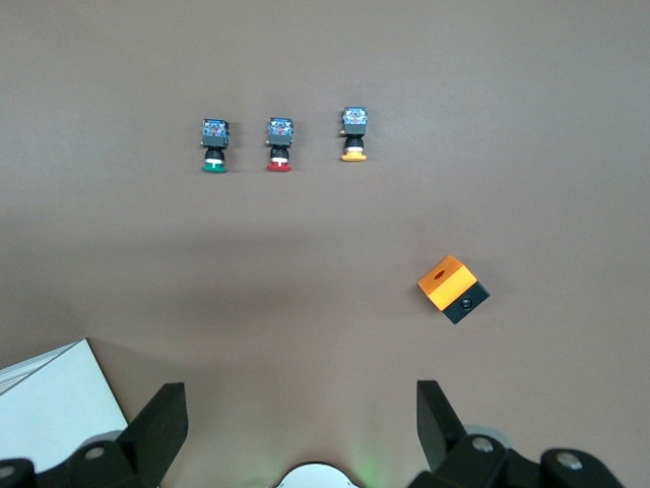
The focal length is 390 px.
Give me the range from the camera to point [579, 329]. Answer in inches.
26.7
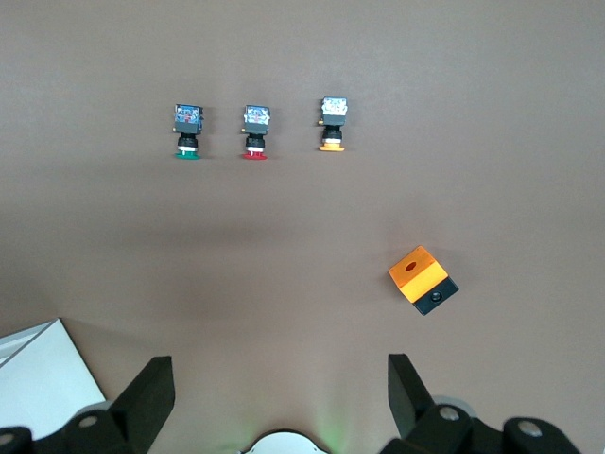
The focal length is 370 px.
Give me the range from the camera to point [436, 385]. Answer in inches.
27.8
